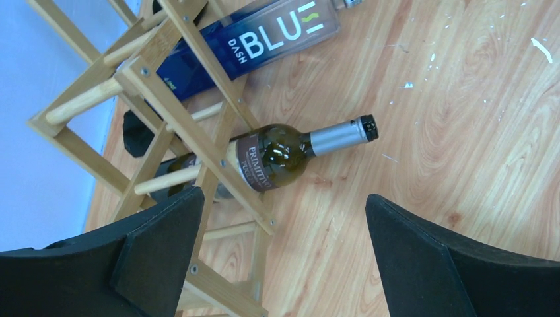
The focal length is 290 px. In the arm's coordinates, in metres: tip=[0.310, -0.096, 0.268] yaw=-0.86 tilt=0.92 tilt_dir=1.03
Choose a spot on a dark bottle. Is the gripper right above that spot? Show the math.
Dark bottle: at (277, 152)
Spot straight below the gripper: (359, 173)
Error right in the image ~ -0.070 m
Error up in the image ~ 0.026 m
Image right, in the arm's axes = (cos(yaw), sin(yaw)) = (cos(-0.86), sin(-0.86)) = (0.652, -0.758)
Image up, in the arm's axes = (-sin(yaw), cos(yaw)) = (0.758, 0.652)
Move = error right * image right + error up * image up = -0.070 * (0.652, -0.758) + 0.026 * (0.758, 0.652) = (-0.026, 0.070) m
New position = tip + move = (0.310, -0.096) + (-0.026, 0.070) = (0.284, -0.026) m
Distance to move = sqrt((-0.026)**2 + 0.070**2) = 0.075 m
Lined up (within 0.02 m)? 0.075 >= 0.02, so no
